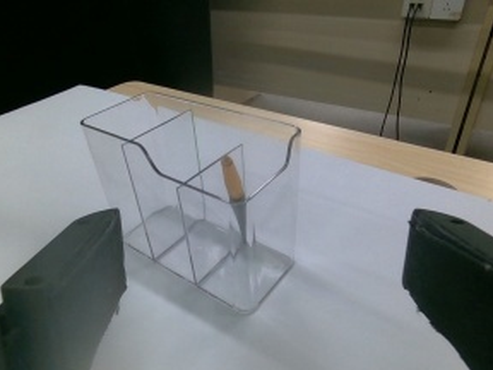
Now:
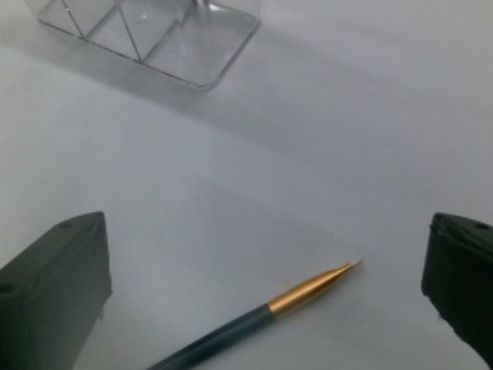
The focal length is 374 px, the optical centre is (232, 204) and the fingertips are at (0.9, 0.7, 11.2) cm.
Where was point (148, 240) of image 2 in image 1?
out of view
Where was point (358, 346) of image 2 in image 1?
out of view
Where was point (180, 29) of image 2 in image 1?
[232, 261]
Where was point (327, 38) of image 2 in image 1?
[348, 281]
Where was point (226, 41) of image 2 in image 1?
[266, 275]
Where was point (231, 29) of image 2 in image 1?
[271, 266]
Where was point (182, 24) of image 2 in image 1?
[234, 257]
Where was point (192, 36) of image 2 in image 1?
[240, 267]
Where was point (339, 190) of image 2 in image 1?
out of view
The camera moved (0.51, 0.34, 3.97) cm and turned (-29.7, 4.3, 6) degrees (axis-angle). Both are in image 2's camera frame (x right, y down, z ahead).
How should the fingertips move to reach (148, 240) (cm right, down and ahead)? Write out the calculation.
In image 1: out of view, so can't triangulate
Depth by eye ≈ 16.1 cm
Right of the camera = (x − centre x) × depth ÷ focal length = (148 − 232) × 16.1 ÷ 374 = -3.6 cm
Down from the camera = (y − centre y) × depth ÷ focal length = (240 − 204) × 16.1 ÷ 374 = 1.5 cm
Offset = (right, down, depth) − fingertips = (-3.6, 1.5, 16.1) − (0.9, 0.7, 11.2) = (-4.5, 0.8, 4.9) cm
Between the fingers? no
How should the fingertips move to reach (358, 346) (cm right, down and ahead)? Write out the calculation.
In image 1: out of view, so can't triangulate
Depth by eye ≈ 13.6 cm
Right of the camera = (x − centre x) × depth ÷ focal length = (358 − 232) × 13.6 ÷ 374 = 4.6 cm
Down from the camera = (y − centre y) × depth ÷ focal length = (346 − 204) × 13.6 ÷ 374 = 5.2 cm
Offset = (right, down, depth) − fingertips = (4.6, 5.2, 13.6) − (0.9, 0.7, 11.2) = (3.7, 4.5, 2.4) cm
Between the fingers? no
